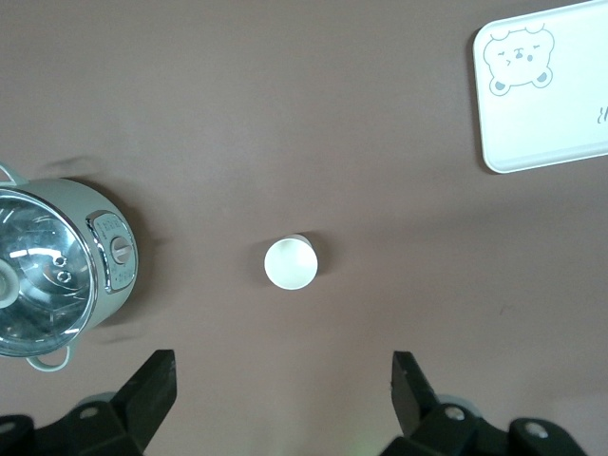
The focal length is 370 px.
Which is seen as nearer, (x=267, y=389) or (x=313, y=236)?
(x=313, y=236)

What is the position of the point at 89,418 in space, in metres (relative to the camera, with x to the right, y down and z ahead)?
(-0.060, 0.052, 0.102)

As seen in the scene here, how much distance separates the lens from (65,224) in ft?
1.59

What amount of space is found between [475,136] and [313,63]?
0.906 feet

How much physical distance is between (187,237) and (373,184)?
32.0cm

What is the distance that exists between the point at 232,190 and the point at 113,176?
198 millimetres

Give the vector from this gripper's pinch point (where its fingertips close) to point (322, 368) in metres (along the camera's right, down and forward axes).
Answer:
(0.038, 0.180, 0.491)

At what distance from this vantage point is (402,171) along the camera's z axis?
58.5 centimetres

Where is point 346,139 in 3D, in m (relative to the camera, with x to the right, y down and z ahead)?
(0.062, -0.146, 0.579)

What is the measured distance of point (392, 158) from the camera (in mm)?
582

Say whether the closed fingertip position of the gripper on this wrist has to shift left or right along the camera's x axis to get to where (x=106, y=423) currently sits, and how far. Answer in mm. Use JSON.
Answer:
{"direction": "left", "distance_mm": 45}

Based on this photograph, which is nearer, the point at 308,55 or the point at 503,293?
the point at 308,55

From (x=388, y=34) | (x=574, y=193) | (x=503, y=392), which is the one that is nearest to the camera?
(x=388, y=34)

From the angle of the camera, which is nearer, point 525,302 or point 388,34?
point 388,34

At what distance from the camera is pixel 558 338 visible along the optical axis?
631 mm

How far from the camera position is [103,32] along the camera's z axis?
0.56 metres

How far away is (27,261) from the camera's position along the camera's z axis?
0.52 meters

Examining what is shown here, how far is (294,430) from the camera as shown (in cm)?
68.1

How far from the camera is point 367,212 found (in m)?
0.60

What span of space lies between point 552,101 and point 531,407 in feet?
1.72

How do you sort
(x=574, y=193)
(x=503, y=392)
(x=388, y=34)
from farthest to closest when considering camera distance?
(x=503, y=392) → (x=574, y=193) → (x=388, y=34)

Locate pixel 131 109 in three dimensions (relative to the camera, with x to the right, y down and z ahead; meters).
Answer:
(-0.279, -0.195, 0.581)

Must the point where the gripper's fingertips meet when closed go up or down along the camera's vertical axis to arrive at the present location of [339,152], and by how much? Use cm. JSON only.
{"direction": "up", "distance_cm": 18.8}

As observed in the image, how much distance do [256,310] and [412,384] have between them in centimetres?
53.7

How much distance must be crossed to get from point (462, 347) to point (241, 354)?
1.272 ft

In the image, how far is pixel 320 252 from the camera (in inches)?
24.22

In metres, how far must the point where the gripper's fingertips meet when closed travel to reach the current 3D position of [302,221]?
0.45
